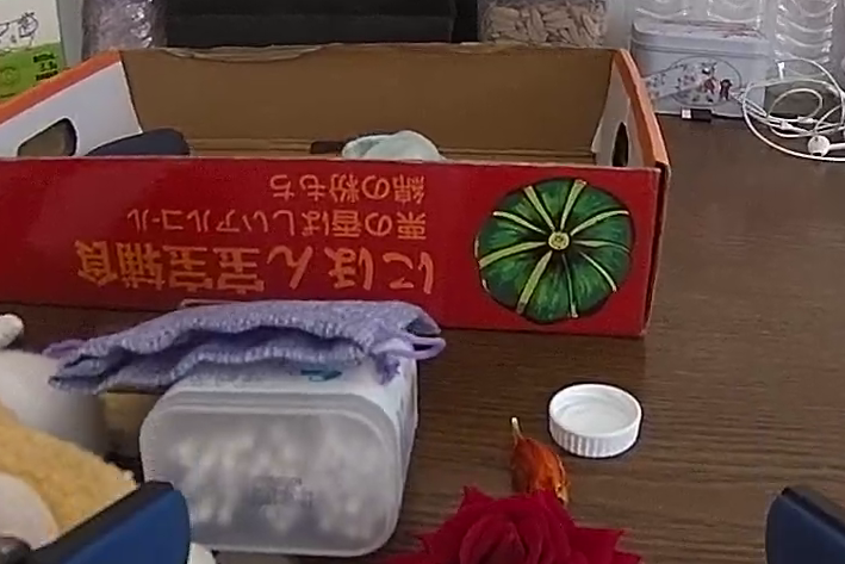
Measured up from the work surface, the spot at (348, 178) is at 0.06 m.
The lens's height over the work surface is 0.17 m.
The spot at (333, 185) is 0.06 m above the work surface.
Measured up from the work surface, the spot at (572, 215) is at 0.05 m.
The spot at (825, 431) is 0.00 m above the work surface.
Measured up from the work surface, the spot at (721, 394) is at 0.00 m.
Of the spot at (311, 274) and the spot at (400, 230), the spot at (400, 230) is higher.
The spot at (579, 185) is 0.06 m above the work surface.
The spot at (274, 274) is 0.02 m above the work surface.
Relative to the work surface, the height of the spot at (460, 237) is 0.04 m.
